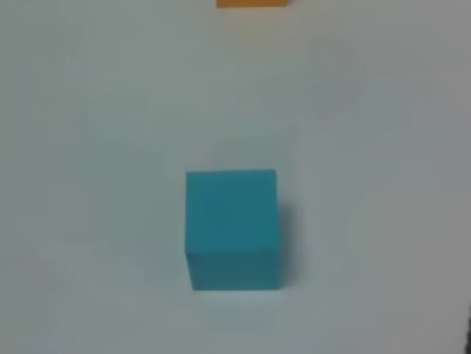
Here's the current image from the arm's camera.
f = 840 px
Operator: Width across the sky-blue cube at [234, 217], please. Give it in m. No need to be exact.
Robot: Maybe 0.04 m.
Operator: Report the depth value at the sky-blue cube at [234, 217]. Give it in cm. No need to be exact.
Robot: Its depth is about 36 cm.
